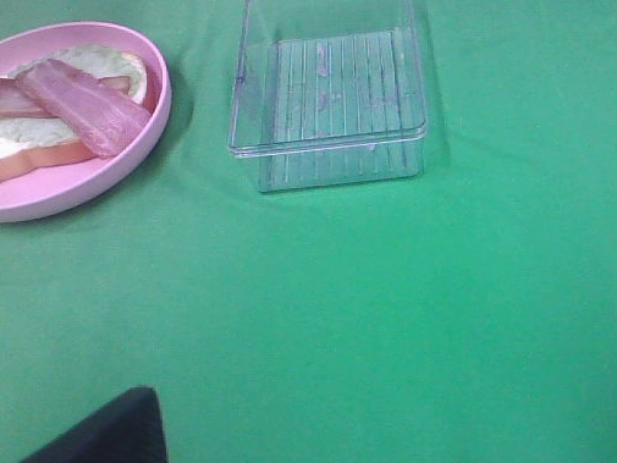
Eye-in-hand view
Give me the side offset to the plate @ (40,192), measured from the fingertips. Left: 24.2 cm.
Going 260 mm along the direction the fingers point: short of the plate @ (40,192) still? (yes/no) Yes.
